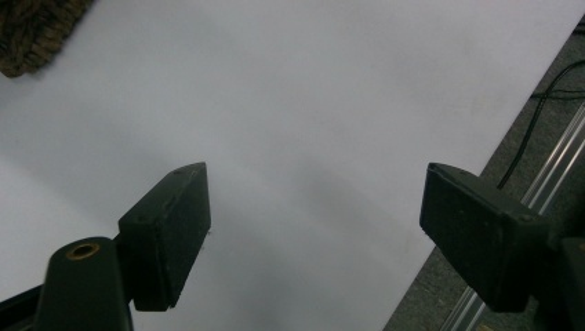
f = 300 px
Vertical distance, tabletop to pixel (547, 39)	0.000 meters
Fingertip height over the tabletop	0.035 meters
